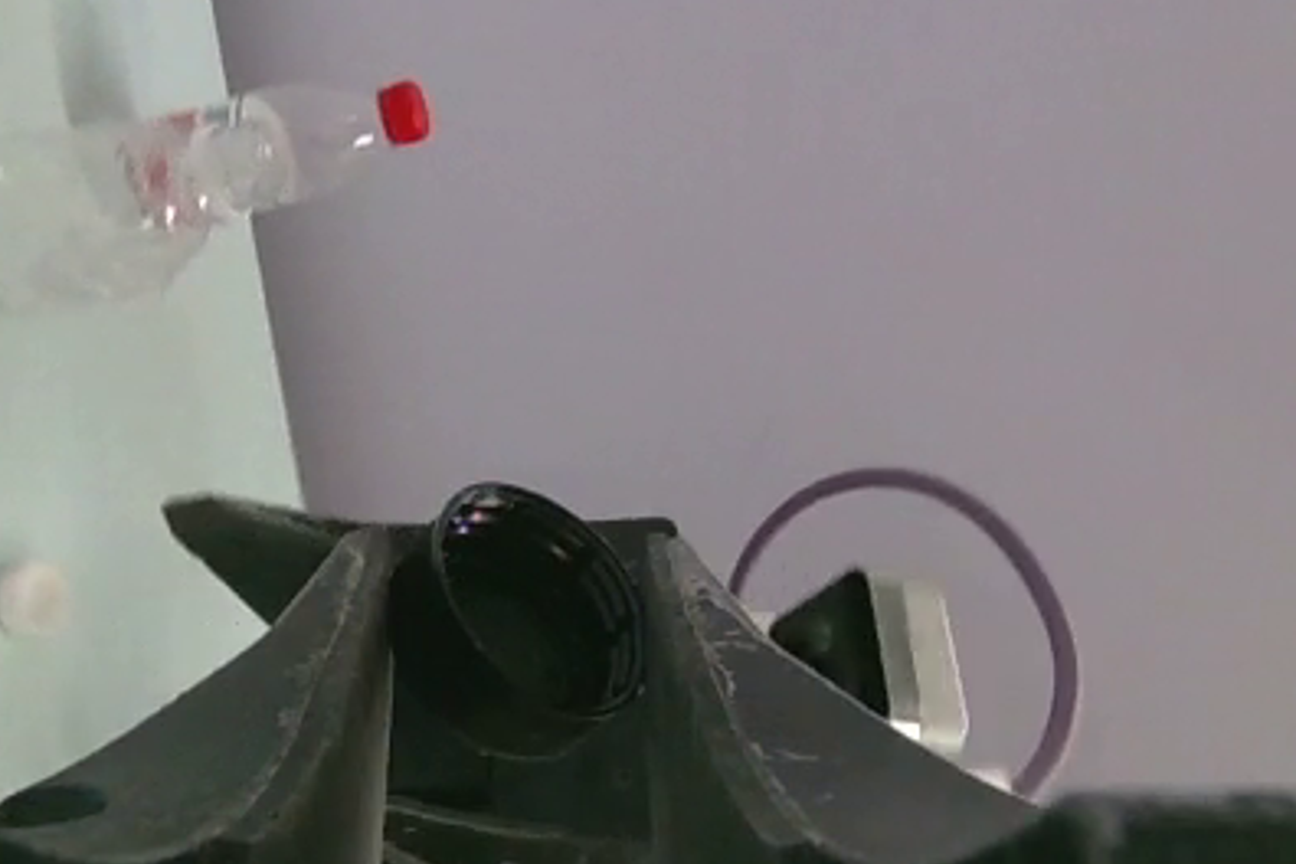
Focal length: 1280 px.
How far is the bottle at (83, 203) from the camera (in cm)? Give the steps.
Physical span ≈ 5.4 cm
Endpoints: (68, 128), (104, 298)
Apparent span = √((104 - 68)² + (298 - 128)²) = 174 px
Depth = focal length × physical span / apparent span = 1280 × 5.4 / 174 = 39.7 cm
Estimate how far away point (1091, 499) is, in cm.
76.8
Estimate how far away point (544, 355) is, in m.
0.861
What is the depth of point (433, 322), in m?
0.883
